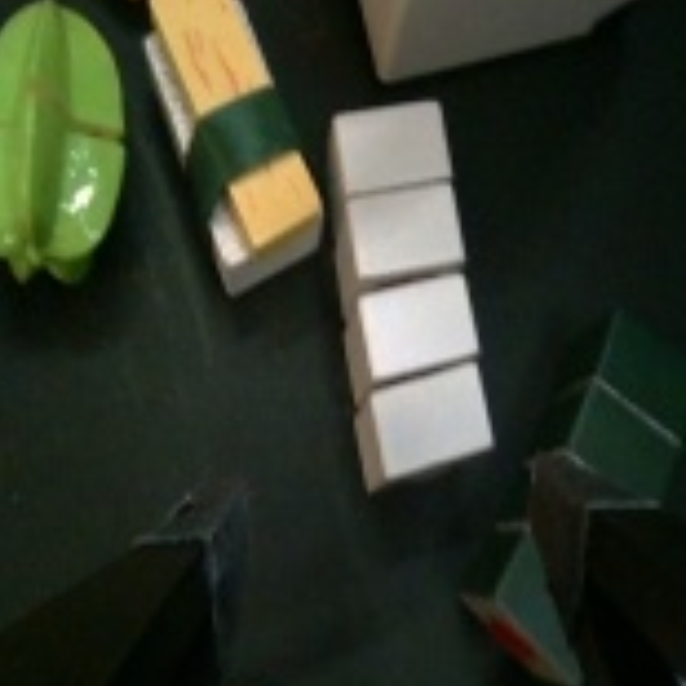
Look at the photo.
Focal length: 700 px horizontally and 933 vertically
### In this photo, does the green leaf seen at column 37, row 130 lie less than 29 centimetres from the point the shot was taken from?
Yes.

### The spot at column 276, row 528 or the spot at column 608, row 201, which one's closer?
spot at column 276, row 528

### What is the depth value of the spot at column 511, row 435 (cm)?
24.7

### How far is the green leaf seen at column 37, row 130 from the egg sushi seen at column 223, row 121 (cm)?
5.5

